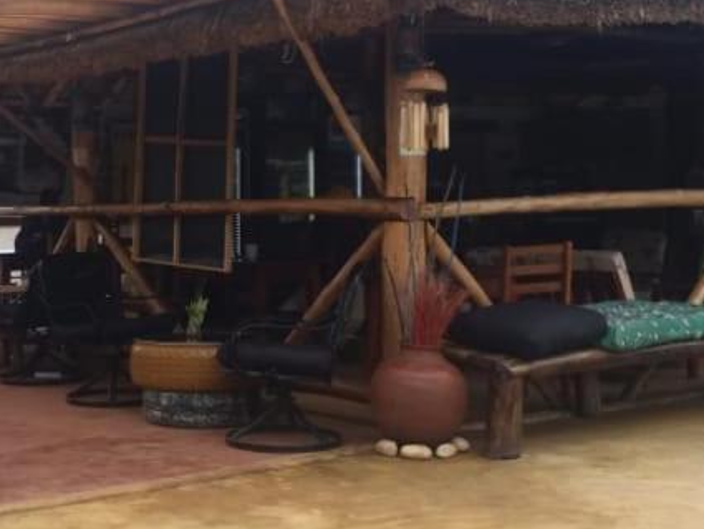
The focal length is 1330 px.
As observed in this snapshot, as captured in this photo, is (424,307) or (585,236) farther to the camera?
(585,236)

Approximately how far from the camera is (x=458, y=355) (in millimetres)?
6199

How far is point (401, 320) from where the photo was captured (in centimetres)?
623

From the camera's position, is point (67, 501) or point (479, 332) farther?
point (479, 332)

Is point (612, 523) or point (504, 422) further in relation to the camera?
point (504, 422)

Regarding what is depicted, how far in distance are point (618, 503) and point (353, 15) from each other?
7.80 ft

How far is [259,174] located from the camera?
10.1 m

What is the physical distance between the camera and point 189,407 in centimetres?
648

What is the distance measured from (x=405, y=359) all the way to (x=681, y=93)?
646 centimetres

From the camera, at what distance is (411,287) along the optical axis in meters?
6.26

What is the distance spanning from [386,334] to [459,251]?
2885mm

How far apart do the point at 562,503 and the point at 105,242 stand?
4.38m

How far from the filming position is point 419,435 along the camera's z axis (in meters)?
5.91

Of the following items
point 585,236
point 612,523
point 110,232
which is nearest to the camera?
point 612,523

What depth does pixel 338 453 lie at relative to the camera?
595cm

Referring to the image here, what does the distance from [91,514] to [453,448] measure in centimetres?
180

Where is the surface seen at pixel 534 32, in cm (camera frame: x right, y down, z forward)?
(125, -161, 941)

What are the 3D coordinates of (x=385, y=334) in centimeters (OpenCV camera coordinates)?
(15, 33, 642)

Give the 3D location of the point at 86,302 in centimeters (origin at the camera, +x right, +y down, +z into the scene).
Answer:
(-152, 22, 753)

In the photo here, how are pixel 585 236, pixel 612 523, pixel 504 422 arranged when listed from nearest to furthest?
pixel 612 523 → pixel 504 422 → pixel 585 236

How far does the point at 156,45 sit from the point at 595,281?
10.5 feet

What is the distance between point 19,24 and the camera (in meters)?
7.54

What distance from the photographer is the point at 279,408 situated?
630 cm
